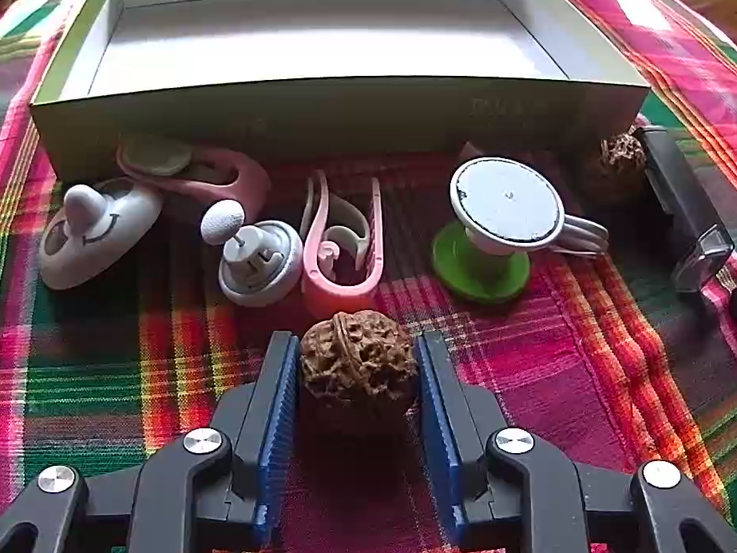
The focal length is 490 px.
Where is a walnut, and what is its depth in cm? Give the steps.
Position in the image: (357, 358)
Edges: (359, 312), (359, 435)
Apparent span = 435 − 312 = 123 px
Physical span ≈ 2.9 cm
Depth = focal length × physical span / apparent span = 490 × 2.9 / 123 = 11.6 cm
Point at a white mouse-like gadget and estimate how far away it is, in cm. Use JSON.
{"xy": [100, 221], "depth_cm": 12.5}
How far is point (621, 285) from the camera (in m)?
0.154
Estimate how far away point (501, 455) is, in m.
0.074
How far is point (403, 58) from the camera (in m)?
0.228
